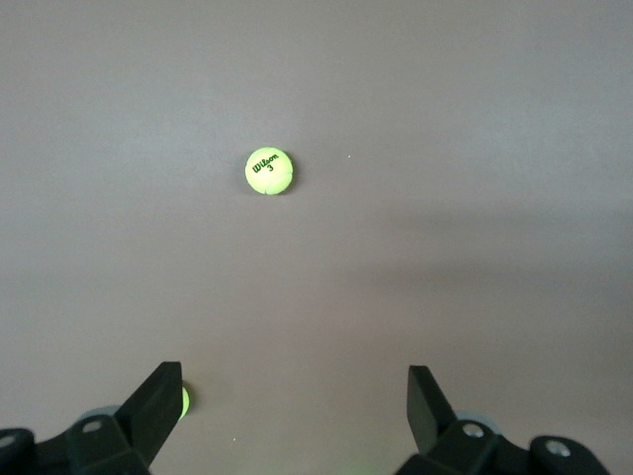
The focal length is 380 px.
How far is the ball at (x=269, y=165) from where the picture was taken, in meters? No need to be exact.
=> 0.54 m
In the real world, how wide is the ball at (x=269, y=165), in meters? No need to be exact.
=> 0.07 m
